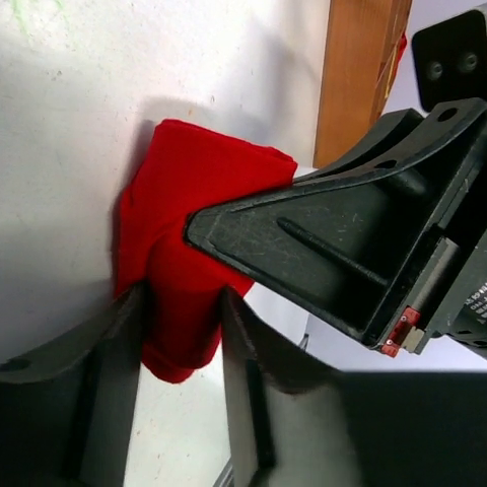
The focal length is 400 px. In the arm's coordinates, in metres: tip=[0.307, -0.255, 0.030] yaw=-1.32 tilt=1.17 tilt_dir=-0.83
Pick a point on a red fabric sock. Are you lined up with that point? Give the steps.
Red fabric sock: pixel (195, 167)
Where the gripper would land, going straight down: (181, 293)
Gap right in the picture ~ 0.007 m
Gap up in the picture ~ 0.047 m
Picture right, in the arm's axes = (cos(yaw), sin(yaw)) = (cos(-1.32), sin(-1.32)) = (0.248, -0.969)
Picture up, in the arm's axes = (-sin(yaw), cos(yaw)) = (0.969, 0.248)
Move = gap right * picture right + gap up * picture up = 0.007 * (0.248, -0.969) + 0.047 * (0.969, 0.248) = (0.047, 0.005) m
Target = tip + move = (0.307, -0.255) + (0.047, 0.005) = (0.354, -0.250) m
Distance to move = sqrt(0.047**2 + 0.005**2) = 0.047 m
Lined up (within 0.02 m)? 0.047 >= 0.02, so no
